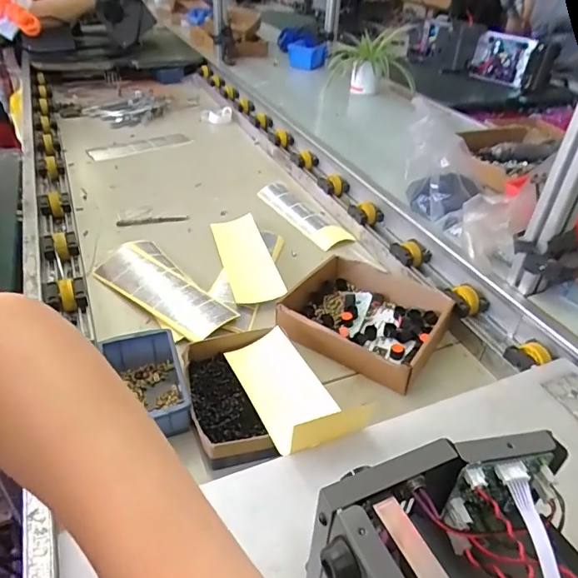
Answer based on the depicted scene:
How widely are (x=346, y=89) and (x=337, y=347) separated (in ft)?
3.991

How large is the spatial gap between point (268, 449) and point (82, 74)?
1599 mm

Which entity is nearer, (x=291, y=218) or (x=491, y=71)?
(x=291, y=218)

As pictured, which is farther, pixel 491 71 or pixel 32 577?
pixel 491 71

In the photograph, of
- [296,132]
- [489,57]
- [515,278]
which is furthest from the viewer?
[489,57]

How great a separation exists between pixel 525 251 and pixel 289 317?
1.151 feet

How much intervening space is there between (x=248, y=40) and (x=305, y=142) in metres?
0.910

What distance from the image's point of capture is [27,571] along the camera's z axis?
365mm

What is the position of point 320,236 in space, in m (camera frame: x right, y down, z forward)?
(0.064, -0.106, 0.980)

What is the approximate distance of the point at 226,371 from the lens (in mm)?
629

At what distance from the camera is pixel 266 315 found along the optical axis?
29.74 inches

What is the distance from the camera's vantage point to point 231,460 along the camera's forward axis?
1.724ft

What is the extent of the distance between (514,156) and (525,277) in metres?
0.523

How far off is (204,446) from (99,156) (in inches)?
41.11

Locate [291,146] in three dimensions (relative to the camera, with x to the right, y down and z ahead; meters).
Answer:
(0.006, -0.387, 1.301)

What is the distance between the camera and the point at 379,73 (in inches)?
60.52

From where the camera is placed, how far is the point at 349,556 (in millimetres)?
252

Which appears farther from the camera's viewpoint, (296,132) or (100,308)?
(296,132)

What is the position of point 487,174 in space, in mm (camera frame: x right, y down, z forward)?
(387, -223, 935)

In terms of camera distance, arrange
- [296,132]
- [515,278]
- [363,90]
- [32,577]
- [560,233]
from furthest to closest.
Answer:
[363,90] → [296,132] → [515,278] → [560,233] → [32,577]

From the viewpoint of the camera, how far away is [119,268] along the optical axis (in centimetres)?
81.5

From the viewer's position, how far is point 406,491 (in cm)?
31.0

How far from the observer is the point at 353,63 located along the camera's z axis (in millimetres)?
1515
